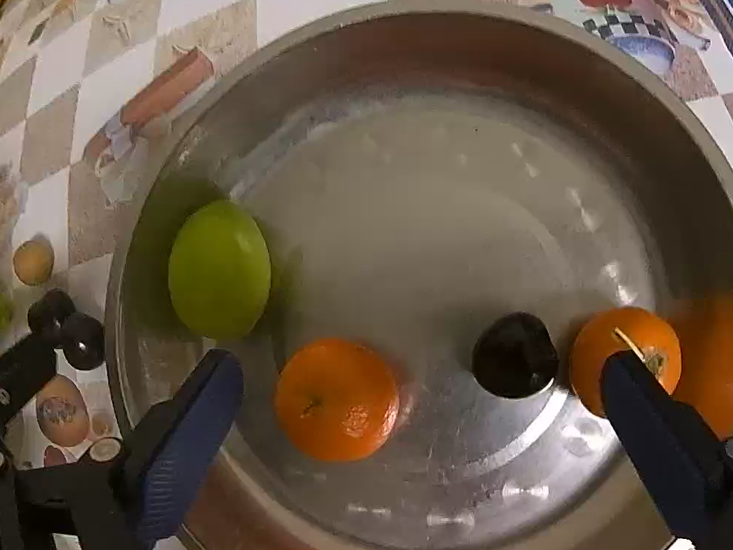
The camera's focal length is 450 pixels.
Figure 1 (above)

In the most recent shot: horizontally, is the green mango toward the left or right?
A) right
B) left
B)
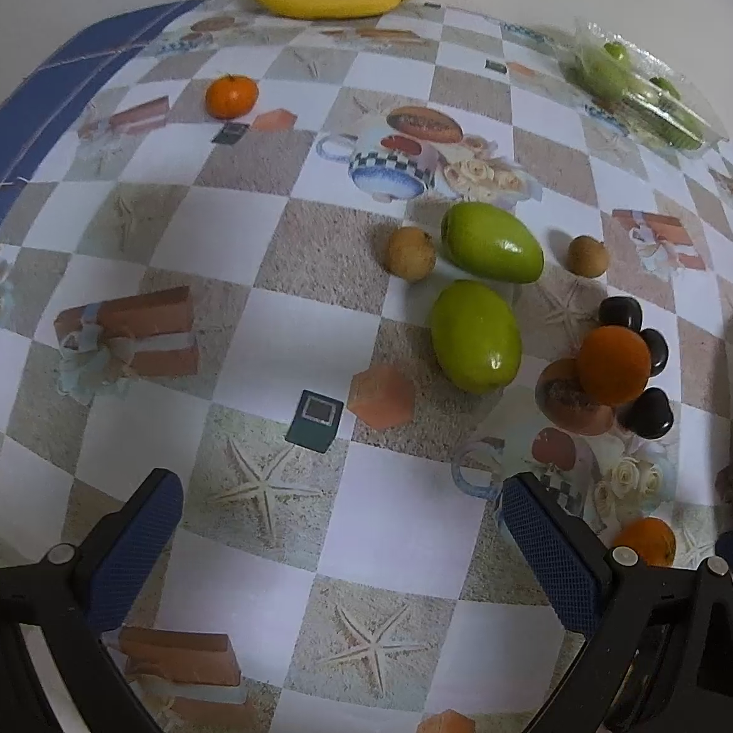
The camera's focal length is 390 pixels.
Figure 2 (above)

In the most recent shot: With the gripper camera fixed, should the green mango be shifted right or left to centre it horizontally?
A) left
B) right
A)
